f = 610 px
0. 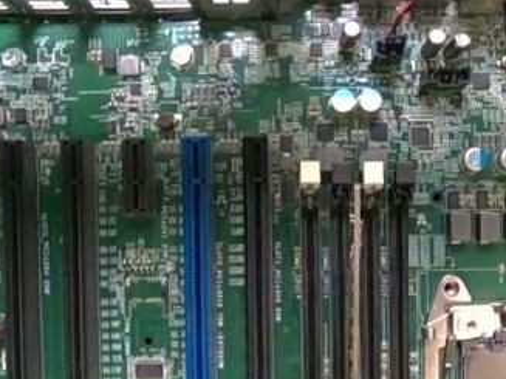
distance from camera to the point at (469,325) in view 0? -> 20.3 cm
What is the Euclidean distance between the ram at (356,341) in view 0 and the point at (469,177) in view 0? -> 7.1 cm
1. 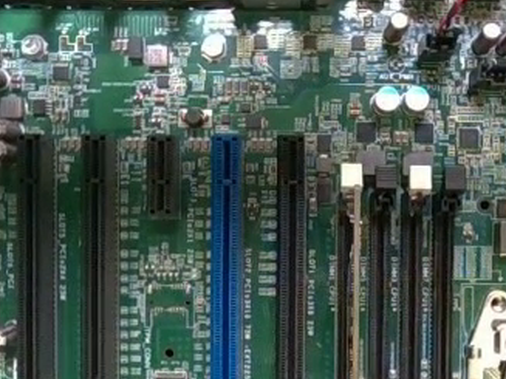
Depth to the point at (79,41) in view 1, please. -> 21.0 cm
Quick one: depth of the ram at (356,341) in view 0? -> 20.7 cm
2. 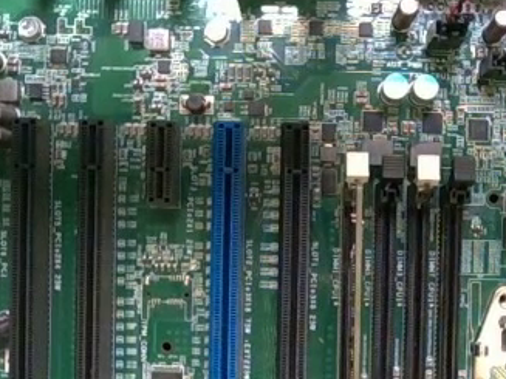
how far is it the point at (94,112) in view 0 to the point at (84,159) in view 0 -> 1.9 cm
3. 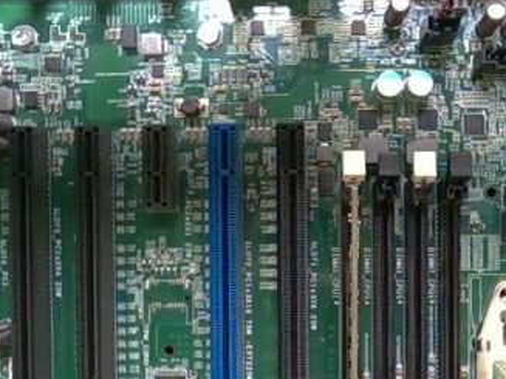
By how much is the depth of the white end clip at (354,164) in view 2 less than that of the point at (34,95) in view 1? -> 3.5 cm
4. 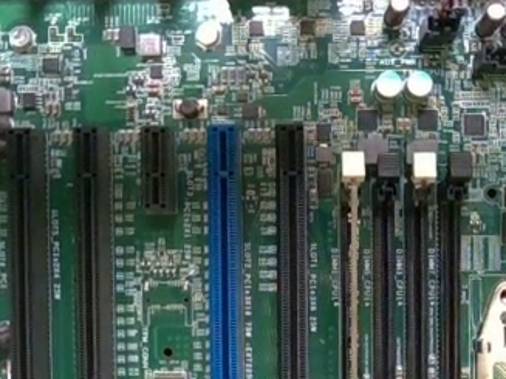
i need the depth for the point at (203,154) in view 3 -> 19.7 cm
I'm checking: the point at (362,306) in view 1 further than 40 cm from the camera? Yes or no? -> no
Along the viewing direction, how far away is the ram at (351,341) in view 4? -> 18.4 cm
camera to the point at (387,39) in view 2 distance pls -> 19.6 cm
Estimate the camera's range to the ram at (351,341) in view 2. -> 18.6 cm
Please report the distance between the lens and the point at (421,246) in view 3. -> 18.7 cm
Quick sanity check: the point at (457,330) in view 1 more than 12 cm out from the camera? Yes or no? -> yes
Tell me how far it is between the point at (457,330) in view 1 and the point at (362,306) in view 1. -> 3.2 cm
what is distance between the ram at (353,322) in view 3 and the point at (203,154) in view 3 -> 7.1 cm
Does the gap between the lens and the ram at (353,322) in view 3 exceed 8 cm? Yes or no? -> yes
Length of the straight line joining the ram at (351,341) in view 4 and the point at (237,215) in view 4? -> 5.3 cm
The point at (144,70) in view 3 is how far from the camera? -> 20.1 cm
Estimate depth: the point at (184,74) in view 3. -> 20.0 cm
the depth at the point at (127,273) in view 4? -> 19.5 cm
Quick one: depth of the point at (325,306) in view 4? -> 18.8 cm
